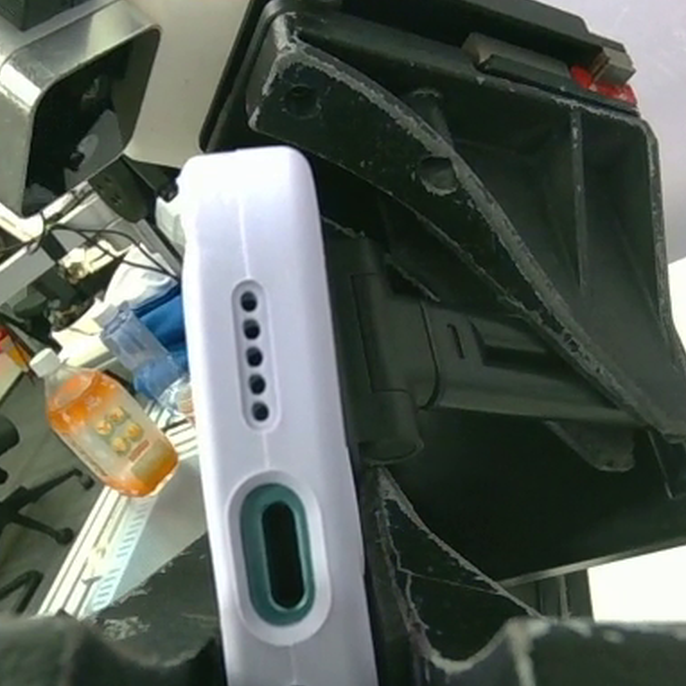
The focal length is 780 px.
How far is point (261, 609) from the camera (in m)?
0.071
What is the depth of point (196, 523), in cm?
81.6
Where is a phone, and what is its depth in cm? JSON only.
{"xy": [277, 462], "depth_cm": 7.3}
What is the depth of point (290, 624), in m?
0.071
